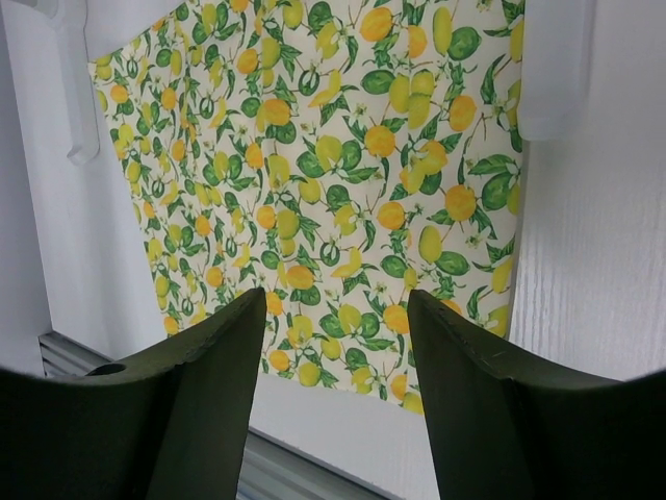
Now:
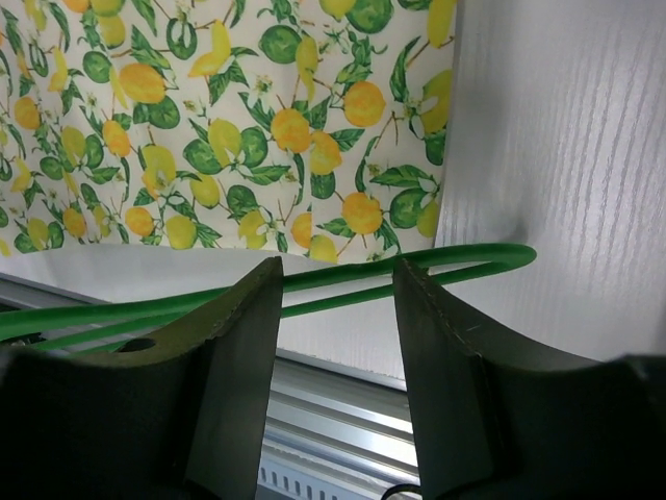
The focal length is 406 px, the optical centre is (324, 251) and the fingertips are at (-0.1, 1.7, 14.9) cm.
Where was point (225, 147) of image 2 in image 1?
[349, 322]
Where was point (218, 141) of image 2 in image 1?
[344, 317]
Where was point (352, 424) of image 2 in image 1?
out of view
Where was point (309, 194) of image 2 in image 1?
[406, 362]
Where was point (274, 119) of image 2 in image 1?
[386, 309]
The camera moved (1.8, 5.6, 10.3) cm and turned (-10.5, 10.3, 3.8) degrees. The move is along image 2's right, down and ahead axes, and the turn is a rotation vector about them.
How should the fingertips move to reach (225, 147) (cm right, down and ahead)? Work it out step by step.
In image 1: (349, 322)
Lens distortion: small
Without the rotation = (349, 322) rotated by (10.5, -10.3, -3.8) degrees = (278, 248)
Disparity in y = 248 - 147 = 101 px
Pixels from centre = 248 - 251 = -3 px
Depth = (focal length · move down - pixels from centre · move ahead) / disparity = (406 · 5.6 - (-3) · 10.3) / 101 = (2273.6 - (-30.9)) / 101 = 2304.5 / 101 = 22.8 cm
Right of the camera = (x - centre x) · depth / focal length = (225 - 324) · 22.8 / 406 = -5.6 cm
Down from the camera = (y - centre y) · depth / focal length = (147 - 251) · 22.8 / 406 = -5.8 cm
From the fingertips = (right, down, depth) - fingertips = (-5.6, -5.8, 22.8) - (-0.1, 1.7, 14.9) = (-5.5, -7.5, 7.9) cm
If I closed now, would that point be between the fingertips? no
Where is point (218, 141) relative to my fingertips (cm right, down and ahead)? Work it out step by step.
In image 1: (344, 317)
Lens distortion: small
Without the rotation = (344, 317) rotated by (10.5, -10.3, -3.8) degrees = (273, 243)
Disparity in y = 243 - 141 = 102 px
Pixels from centre = 243 - 251 = -8 px
Depth = (focal length · move down - pixels from centre · move ahead) / disparity = (406 · 5.6 - (-8) · 10.3) / 102 = (2273.6 - (-82.4)) / 102 = 2356 / 102 = 23.1 cm
Right of the camera = (x - centre x) · depth / focal length = (218 - 324) · 23.1 / 406 = -6.0 cm
Down from the camera = (y - centre y) · depth / focal length = (141 - 251) · 23.1 / 406 = -6.3 cm
From the fingertips = (right, down, depth) - fingertips = (-6.0, -6.3, 23.1) - (-0.1, 1.7, 14.9) = (-5.9, -8.0, 8.2) cm
If I closed now, would that point be between the fingertips? no
